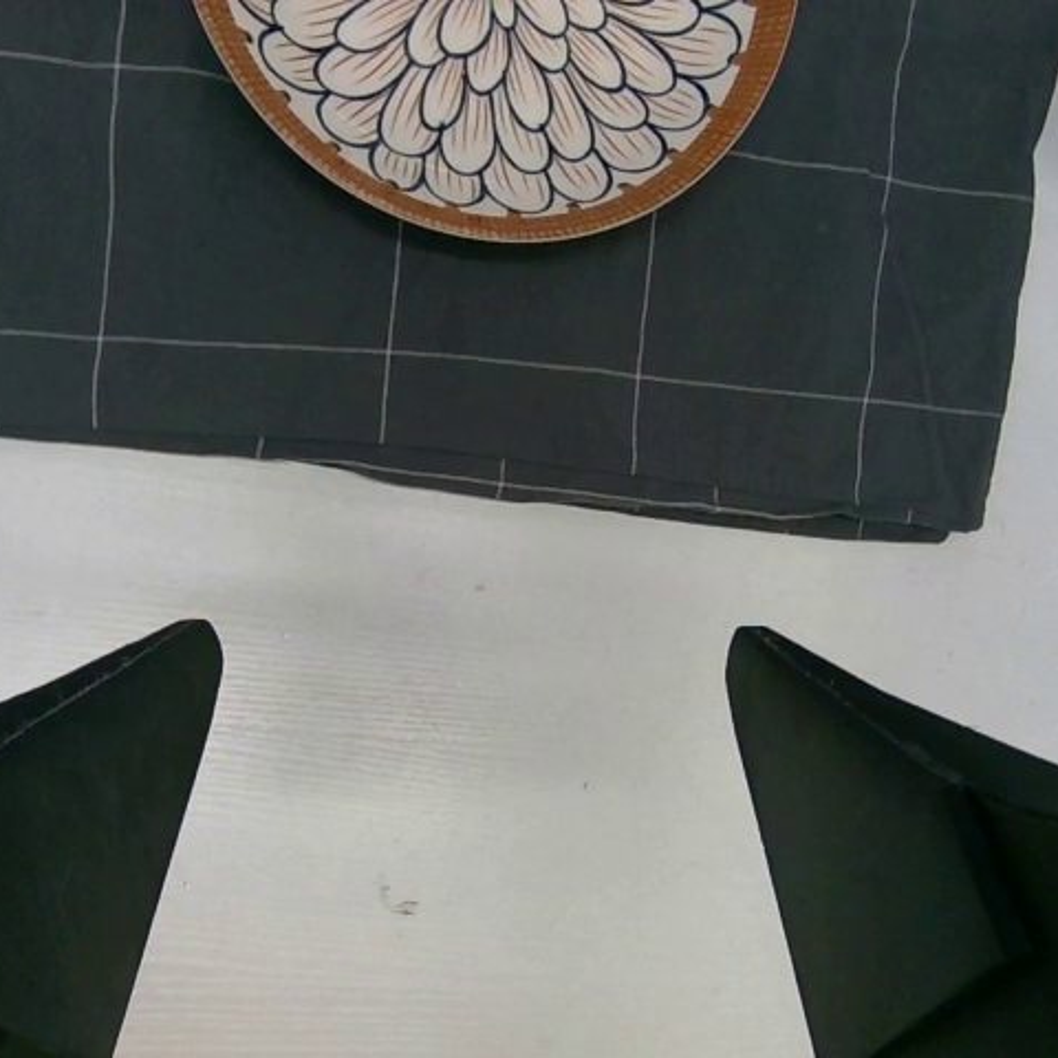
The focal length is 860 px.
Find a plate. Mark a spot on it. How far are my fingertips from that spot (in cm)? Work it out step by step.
Where the fingertips would meet: at (472, 641), depth: about 14.9 cm
Plate: at (497, 100), depth: about 30.3 cm
Forward = object depth - fingertip depth = 30.3 - 14.9 = 15.4 cm
Right of the fingertips: about 0.3 cm
Down from the fingertips: about -17.4 cm
Distance = sqrt(forward^2 + right^2 + down^2) = sqrt(15.4^2 + 0.3^2 + (-17.4)^2) = 23.2 cm
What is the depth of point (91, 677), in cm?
11.2
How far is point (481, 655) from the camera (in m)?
0.333
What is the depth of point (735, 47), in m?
0.300
